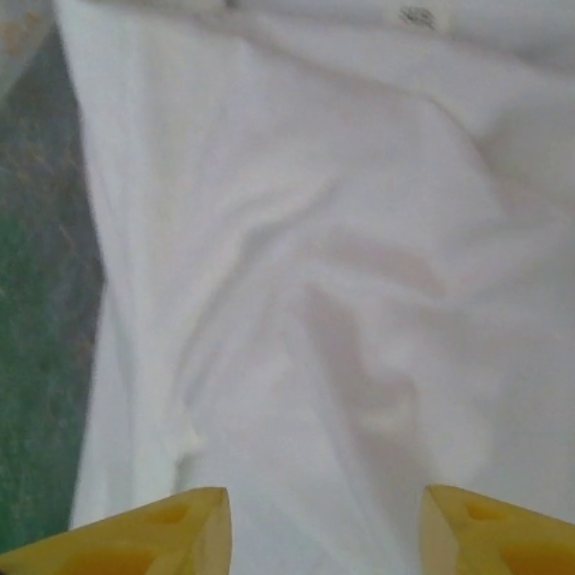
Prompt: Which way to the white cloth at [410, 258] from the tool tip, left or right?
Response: right

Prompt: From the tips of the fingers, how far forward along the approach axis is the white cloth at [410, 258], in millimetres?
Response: 103

